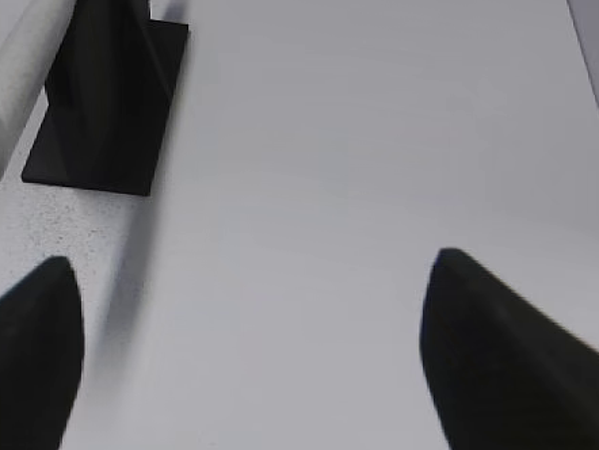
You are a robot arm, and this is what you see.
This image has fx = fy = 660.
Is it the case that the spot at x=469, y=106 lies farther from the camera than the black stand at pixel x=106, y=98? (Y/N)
Y
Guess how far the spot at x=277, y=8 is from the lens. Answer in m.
0.511 m
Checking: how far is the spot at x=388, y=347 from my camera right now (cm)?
37.3 cm
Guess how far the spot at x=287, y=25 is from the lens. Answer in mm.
503 mm
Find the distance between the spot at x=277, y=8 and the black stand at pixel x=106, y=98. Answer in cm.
18.6 cm
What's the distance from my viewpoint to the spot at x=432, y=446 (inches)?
13.7 in
